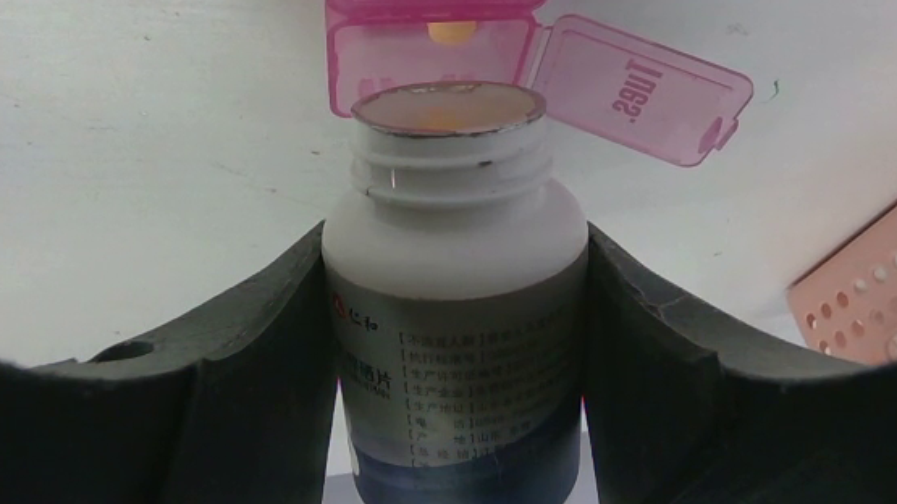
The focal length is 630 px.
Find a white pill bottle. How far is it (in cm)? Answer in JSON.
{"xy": [456, 243], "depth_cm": 9.9}
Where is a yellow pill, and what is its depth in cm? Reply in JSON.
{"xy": [448, 33], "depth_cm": 12.9}
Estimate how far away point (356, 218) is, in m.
0.105
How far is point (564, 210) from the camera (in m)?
0.111
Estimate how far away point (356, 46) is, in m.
0.127
